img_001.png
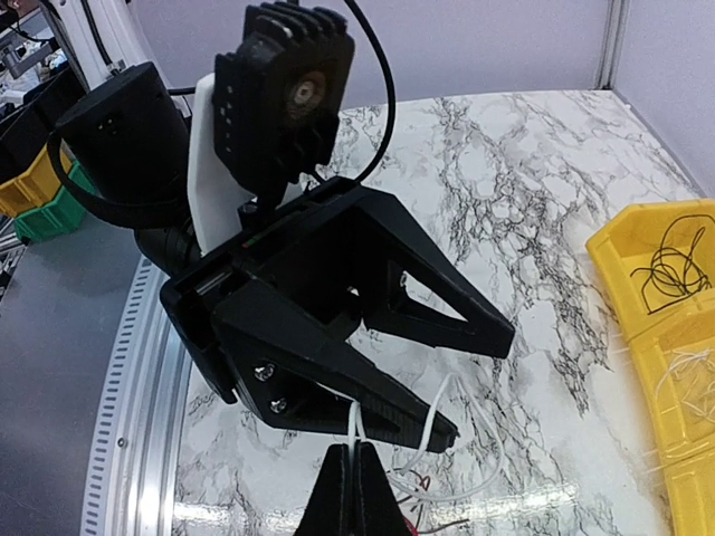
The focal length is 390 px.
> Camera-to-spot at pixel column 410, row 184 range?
49.3 cm
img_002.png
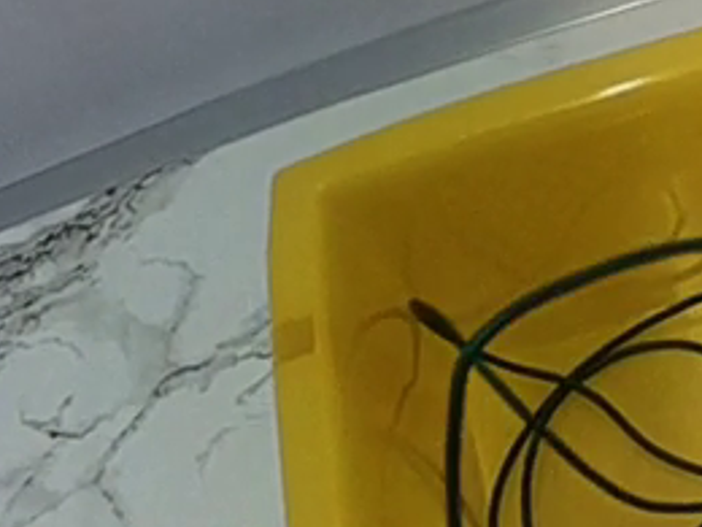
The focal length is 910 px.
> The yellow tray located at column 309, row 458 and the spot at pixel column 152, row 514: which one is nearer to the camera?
The yellow tray located at column 309, row 458
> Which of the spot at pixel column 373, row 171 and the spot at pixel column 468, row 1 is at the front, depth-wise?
The spot at pixel column 373, row 171
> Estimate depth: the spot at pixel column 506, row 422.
19.3 cm
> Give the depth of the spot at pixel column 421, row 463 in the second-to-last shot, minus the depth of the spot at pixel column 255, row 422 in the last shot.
6.3 cm
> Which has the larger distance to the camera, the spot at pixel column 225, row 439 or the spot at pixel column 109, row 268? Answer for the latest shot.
The spot at pixel column 109, row 268
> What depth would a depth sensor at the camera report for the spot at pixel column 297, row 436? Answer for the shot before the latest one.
32.3 cm
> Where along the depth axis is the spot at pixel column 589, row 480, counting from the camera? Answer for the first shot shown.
24.7 cm
